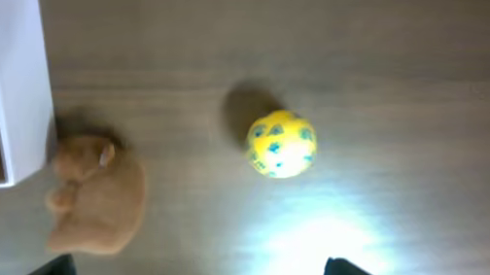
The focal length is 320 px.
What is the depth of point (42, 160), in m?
0.282
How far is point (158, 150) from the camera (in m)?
0.339
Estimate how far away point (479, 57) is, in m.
0.353
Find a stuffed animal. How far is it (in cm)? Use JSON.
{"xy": [95, 205], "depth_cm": 27.1}
